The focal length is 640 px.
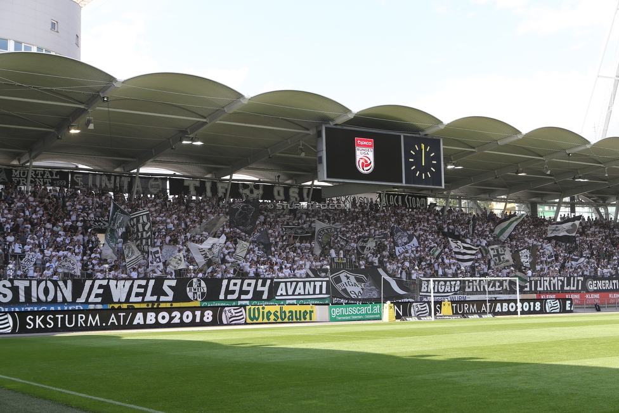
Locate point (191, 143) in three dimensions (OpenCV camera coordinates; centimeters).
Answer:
(-617, -329, 3350)

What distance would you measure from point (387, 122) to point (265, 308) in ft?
36.3

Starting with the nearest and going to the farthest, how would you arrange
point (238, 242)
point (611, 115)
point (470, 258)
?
1. point (238, 242)
2. point (470, 258)
3. point (611, 115)

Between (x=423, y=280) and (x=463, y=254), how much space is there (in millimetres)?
7842

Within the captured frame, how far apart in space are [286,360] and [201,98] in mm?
17440

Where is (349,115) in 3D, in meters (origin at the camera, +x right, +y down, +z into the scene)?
(1.85, -4.24, 29.84)

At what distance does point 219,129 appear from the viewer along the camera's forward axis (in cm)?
3250

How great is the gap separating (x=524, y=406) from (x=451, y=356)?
543 centimetres

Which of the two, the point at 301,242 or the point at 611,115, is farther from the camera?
the point at 611,115

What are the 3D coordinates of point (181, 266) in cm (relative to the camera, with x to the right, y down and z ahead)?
(-634, 296, 3169)

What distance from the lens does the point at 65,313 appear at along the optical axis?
23562 millimetres

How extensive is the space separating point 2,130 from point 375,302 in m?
20.7

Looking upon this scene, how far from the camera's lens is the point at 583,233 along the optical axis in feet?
166

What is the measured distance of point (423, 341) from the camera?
1606 cm

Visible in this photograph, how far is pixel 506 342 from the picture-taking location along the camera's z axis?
15180mm

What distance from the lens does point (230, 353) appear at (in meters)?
14.1

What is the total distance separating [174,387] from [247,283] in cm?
2167

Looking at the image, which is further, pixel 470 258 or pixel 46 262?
pixel 470 258

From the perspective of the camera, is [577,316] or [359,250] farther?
[359,250]

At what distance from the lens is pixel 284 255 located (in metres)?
35.6

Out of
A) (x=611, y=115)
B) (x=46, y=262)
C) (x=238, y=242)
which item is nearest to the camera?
(x=46, y=262)

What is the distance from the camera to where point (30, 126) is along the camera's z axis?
30484mm

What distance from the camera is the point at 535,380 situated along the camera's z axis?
28.2ft
